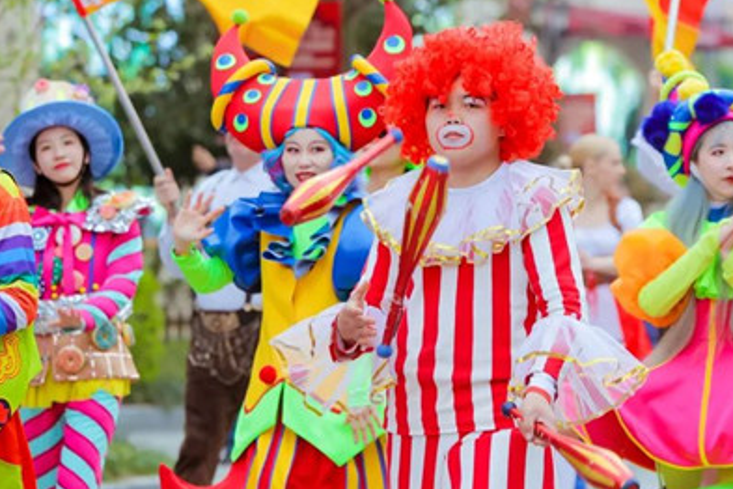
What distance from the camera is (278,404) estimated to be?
460 inches

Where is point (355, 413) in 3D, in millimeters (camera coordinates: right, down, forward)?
(-34, 515, 11268)

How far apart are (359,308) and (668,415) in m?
1.97

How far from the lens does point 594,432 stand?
1223 cm

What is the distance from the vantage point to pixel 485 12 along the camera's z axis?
6467 cm

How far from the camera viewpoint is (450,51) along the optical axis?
10.5 m

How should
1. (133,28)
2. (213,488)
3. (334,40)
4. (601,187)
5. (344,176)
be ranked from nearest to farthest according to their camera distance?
1. (344,176)
2. (213,488)
3. (601,187)
4. (334,40)
5. (133,28)

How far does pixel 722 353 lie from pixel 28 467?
8.26ft

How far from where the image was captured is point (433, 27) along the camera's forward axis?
131 ft

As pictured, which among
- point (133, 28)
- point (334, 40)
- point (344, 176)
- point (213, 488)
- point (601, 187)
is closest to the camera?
point (344, 176)

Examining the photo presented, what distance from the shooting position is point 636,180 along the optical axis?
6242cm

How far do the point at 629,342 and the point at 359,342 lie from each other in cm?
902

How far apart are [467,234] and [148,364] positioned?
1890cm

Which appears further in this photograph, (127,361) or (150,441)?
(150,441)

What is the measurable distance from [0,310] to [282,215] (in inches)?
42.6

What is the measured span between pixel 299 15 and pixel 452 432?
14.1 feet

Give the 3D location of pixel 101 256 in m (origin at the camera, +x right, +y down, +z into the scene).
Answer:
(-0.93, 0.04, 13.03)

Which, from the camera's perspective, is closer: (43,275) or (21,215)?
(21,215)

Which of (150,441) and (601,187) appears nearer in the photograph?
(601,187)

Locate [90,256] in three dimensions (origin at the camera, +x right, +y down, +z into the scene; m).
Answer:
(-0.97, 0.04, 13.00)

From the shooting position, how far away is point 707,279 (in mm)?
12125

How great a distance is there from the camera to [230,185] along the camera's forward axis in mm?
16042

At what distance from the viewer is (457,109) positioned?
414 inches
